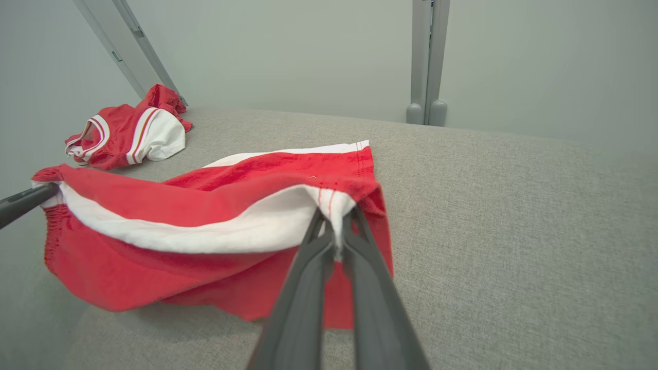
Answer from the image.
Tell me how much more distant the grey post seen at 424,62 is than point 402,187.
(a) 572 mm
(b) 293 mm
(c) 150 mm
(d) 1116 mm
(b) 293 mm
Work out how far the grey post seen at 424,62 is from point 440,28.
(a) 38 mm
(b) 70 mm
(b) 70 mm
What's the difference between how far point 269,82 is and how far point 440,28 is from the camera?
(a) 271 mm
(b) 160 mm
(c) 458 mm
(a) 271 mm
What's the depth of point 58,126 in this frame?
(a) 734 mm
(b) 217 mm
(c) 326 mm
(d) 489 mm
(a) 734 mm
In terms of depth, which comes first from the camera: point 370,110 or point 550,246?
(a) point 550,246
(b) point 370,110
(a) point 550,246
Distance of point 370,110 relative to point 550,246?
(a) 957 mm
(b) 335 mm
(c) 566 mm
(c) 566 mm
